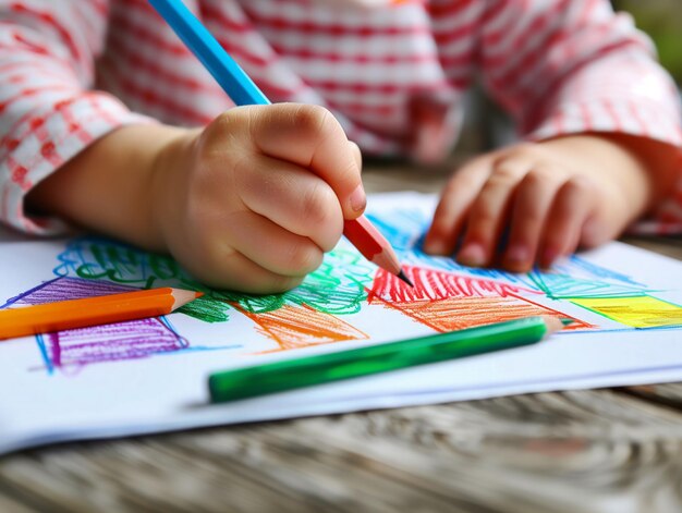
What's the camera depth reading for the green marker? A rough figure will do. ~323 millimeters
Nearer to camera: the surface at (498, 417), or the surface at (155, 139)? the surface at (498, 417)
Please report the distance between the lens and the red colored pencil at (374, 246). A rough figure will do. ~399 millimeters
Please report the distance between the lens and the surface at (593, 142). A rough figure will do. ~560 millimeters
